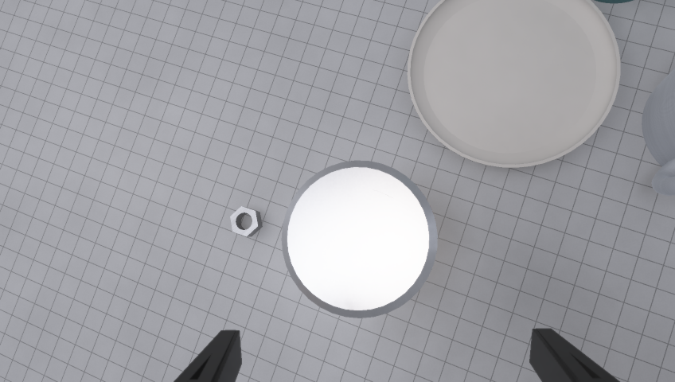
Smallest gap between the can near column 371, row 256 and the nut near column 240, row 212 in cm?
5
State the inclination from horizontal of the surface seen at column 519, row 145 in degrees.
0
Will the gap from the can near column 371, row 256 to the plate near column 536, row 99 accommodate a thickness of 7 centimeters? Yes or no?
no
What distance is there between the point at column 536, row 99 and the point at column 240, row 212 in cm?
22
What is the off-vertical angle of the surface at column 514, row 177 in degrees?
90
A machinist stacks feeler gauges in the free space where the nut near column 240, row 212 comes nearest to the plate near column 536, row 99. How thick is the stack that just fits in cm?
13
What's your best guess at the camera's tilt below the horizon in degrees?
78
